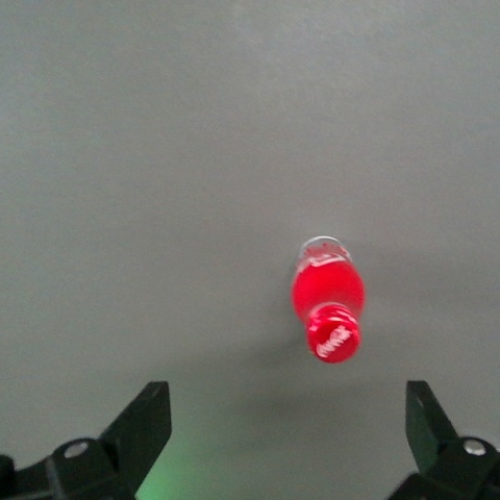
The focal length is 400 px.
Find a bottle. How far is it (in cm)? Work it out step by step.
Position in the image: (328, 289)
Edges: (292, 300), (364, 300)
Size in the image = 364 - 292 = 72 px
Physical size ≈ 4.6 cm
Depth = focal length * physical size / size in the image = 400 * 4.6 / 72 = 25.6 cm
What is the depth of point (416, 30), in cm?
35.2
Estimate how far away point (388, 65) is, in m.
0.356
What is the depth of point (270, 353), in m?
0.402
